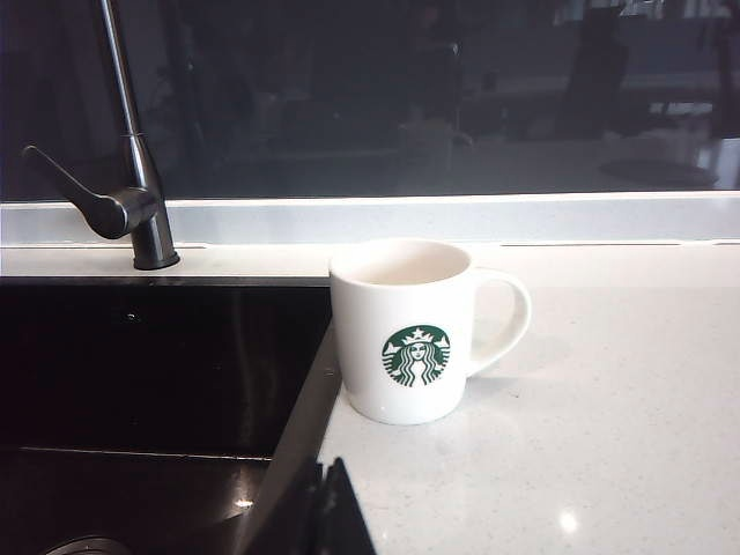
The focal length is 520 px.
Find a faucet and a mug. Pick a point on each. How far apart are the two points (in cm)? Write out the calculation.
Faucet: at (134, 211), depth ≈ 52.8 cm
Mug: at (401, 291), depth ≈ 25.2 cm
Gap in the image plane ≈ 26.4 cm
Depth gap = 52.8 − 25.2 = 27.6 cm
Total distance = √(gap in the image plane² + depth gap²) = √(26.4² + 27.6²) = 38.2 cm
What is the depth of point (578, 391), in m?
0.333
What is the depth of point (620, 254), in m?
0.556
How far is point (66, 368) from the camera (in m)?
0.552
